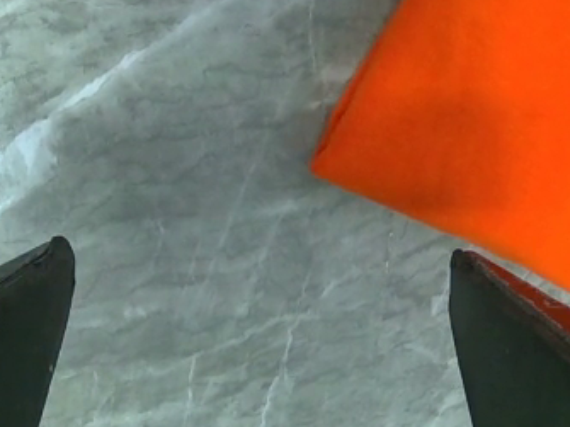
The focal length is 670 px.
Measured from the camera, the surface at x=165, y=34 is 19 centimetres away.
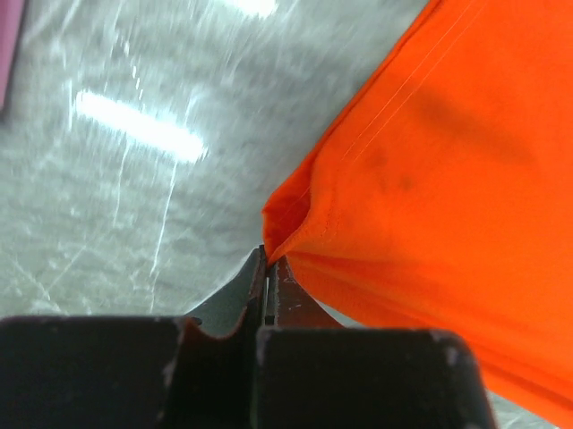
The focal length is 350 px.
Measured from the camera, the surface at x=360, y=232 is 17 centimetres away.
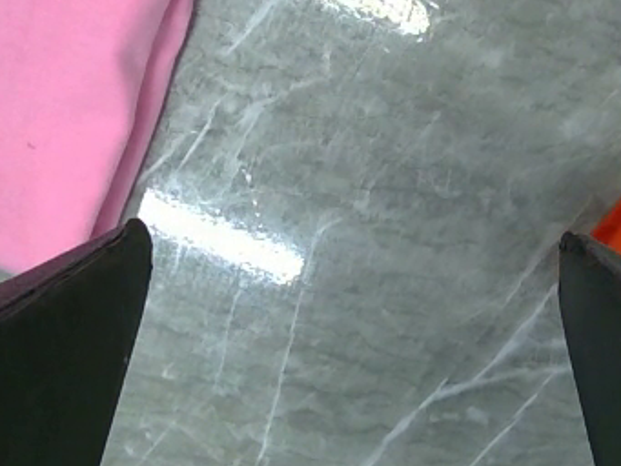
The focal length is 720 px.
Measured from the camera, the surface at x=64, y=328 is 12 centimetres away.
